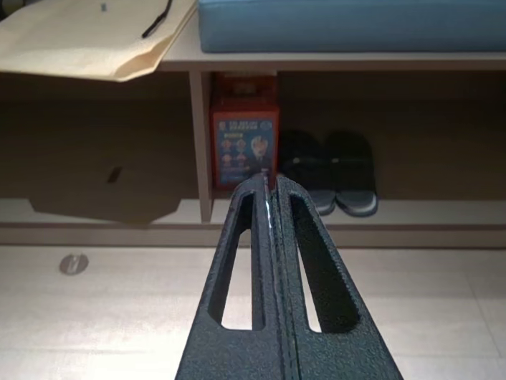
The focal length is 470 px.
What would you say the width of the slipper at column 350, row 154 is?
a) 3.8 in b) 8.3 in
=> a
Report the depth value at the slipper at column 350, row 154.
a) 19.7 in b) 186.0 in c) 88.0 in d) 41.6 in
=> d
